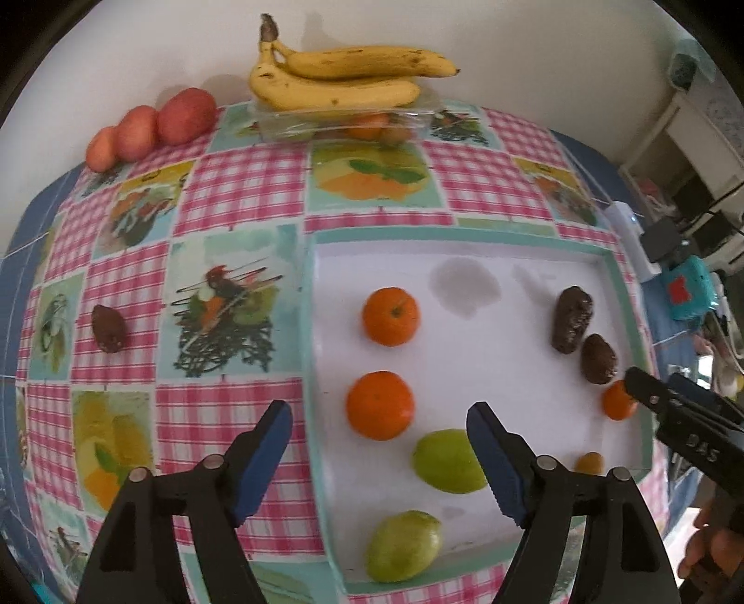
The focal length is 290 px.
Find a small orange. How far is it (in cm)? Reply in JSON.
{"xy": [381, 405], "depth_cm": 14.5}
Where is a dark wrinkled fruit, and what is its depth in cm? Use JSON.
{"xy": [574, 309], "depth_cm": 18.3}
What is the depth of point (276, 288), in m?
0.194
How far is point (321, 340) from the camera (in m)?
0.182
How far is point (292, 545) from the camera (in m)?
0.141
